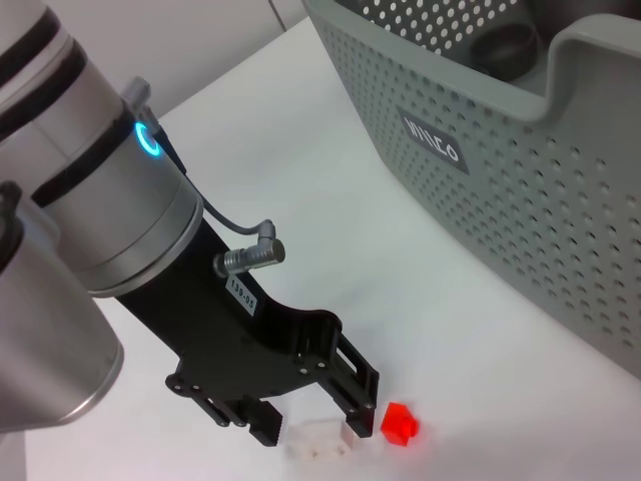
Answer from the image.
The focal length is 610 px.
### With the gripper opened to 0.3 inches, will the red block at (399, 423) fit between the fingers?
nope

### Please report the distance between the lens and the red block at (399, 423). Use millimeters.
~301 millimeters

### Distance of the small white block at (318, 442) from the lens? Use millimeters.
~315 millimeters

